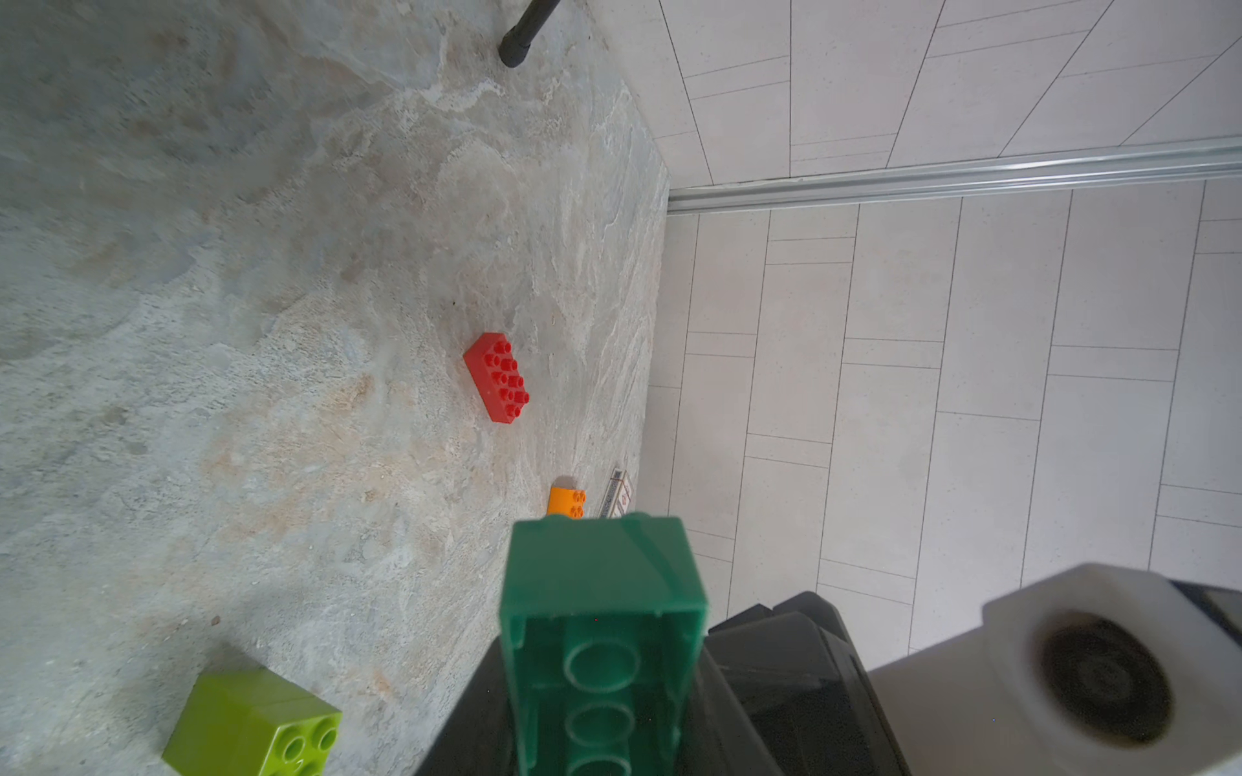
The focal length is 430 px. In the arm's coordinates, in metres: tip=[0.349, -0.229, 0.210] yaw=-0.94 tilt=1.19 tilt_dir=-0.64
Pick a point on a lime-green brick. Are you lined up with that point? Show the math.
Lime-green brick: pixel (253, 725)
Going straight down, the gripper lands at: (152, 511)
Gap right in the picture ≈ 0.006 m
Gap up in the picture ≈ -0.084 m
Picture right, in the arm's axes = (cos(yaw), sin(yaw)) = (cos(-0.94), sin(-0.94)) = (0.590, -0.808)
Picture up, in the arm's axes = (-sin(yaw), cos(yaw)) = (0.808, 0.590)
Move = gap right × picture right + gap up × picture up = 0.006 × (0.590, -0.808) + (-0.084) × (0.808, 0.590) = (-0.064, -0.054) m
New position = tip + move = (0.349, -0.229) + (-0.064, -0.054) = (0.285, -0.283) m
Distance to move = √((-0.064)² + (-0.054)²) = 0.084 m
Lined up (within 0.02 m)? 0.084 ≥ 0.02, so no
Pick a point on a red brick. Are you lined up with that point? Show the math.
Red brick: pixel (497, 377)
Going straight down, the gripper lands at: (152, 511)
Gap right in the picture ≈ 0.193 m
Gap up in the picture ≈ 0.026 m
Picture right, in the arm's axes = (cos(yaw), sin(yaw)) = (cos(-0.94), sin(-0.94)) = (0.590, -0.808)
Picture up, in the arm's axes = (-sin(yaw), cos(yaw)) = (0.808, 0.590)
Move = gap right × picture right + gap up × picture up = 0.193 × (0.590, -0.808) + 0.026 × (0.808, 0.590) = (0.135, -0.141) m
New position = tip + move = (0.349, -0.229) + (0.135, -0.141) = (0.484, -0.370) m
Distance to move = √(0.135² + (-0.141)²) = 0.195 m
Lined up (within 0.02 m)? 0.195 ≥ 0.02, so no
